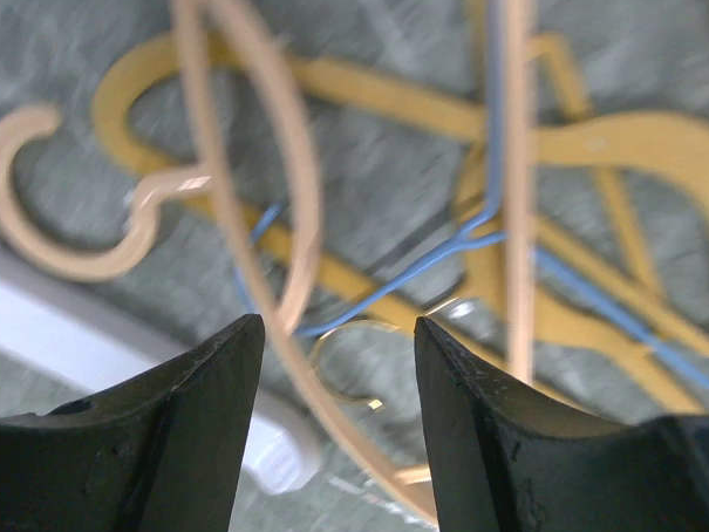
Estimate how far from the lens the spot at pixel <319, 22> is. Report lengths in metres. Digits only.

0.159

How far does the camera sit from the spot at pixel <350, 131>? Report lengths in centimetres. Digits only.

17.4

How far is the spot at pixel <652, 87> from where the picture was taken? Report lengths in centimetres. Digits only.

17.1

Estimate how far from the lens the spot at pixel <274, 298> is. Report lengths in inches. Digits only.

7.9

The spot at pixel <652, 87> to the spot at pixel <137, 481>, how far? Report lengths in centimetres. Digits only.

20.4

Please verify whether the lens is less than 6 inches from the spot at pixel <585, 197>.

nope

